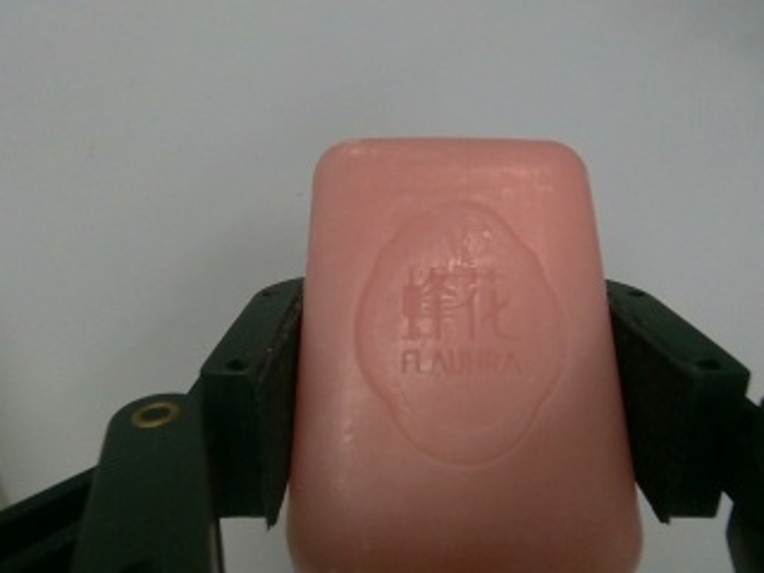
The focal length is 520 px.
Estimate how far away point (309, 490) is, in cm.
7.5
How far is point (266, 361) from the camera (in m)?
0.073
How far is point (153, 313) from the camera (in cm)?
16.5
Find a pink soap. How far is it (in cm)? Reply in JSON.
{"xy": [464, 473], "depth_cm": 7.3}
